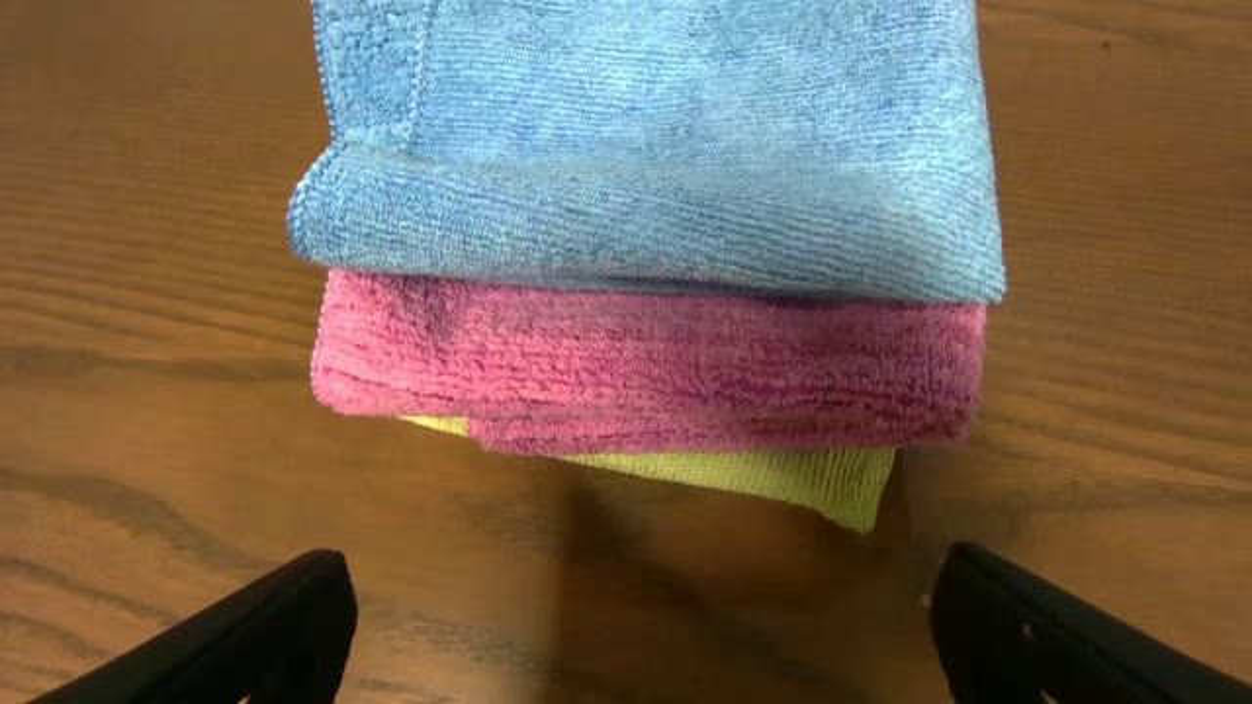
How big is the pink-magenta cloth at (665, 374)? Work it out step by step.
True size ≈ 15.2 cm
Opposite edges: (314, 355), (976, 392)
Apparent size = √((976 - 314)² + (392 - 355)²) = 663 px
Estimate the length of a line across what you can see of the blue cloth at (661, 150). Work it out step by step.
True size ≈ 13.9 cm
Opposite edges: (329, 150), (988, 150)
Apparent size = 988 - 329 = 659 px
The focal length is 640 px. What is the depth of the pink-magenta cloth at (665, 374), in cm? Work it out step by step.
Distance = focal length · true size / apparent size = 640 · 15.2 / 663 = 14.7 cm
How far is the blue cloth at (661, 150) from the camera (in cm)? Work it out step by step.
Distance = focal length · true size / apparent size = 640 · 13.9 / 659 = 13.5 cm
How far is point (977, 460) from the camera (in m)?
0.18
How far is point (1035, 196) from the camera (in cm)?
21.9
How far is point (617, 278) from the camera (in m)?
0.14
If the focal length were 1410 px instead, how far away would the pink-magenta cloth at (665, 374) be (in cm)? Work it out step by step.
Distance = focal length · true size / apparent size = 1410 · 15.2 / 663 = 32.3 cm
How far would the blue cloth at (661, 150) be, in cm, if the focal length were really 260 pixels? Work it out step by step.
Distance = focal length · true size / apparent size = 260 · 13.9 / 659 = 5.5 cm
